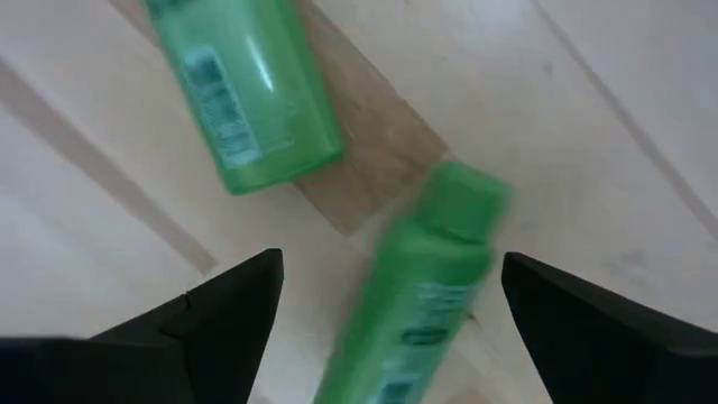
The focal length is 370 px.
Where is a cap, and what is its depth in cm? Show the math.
Location: (462, 202)
Endpoints: (425, 185), (500, 218)
Size in pixels = √((500 - 425)² + (218 - 185)²) = 82 px
Physical size ≈ 2.4 cm
Depth = focal length · physical size / size in pixels = 370 · 2.4 / 82 = 10.8 cm
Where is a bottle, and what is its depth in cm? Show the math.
Location: (432, 263)
Endpoints: (370, 275), (463, 319)
Size in pixels = √((463 - 370)² + (319 - 275)²) = 103 px
Physical size ≈ 3.1 cm
Depth = focal length · physical size / size in pixels = 370 · 3.1 / 103 = 11.1 cm
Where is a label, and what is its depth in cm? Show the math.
Location: (213, 90)
Endpoints: (195, 50), (245, 164)
Size in pixels = √((245 - 195)² + (164 - 50)²) = 124 px
Physical size ≈ 3.1 cm
Depth = focal length · physical size / size in pixels = 370 · 3.1 / 124 = 9.2 cm
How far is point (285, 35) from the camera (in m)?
0.093
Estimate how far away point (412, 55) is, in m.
0.108
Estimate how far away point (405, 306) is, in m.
0.105
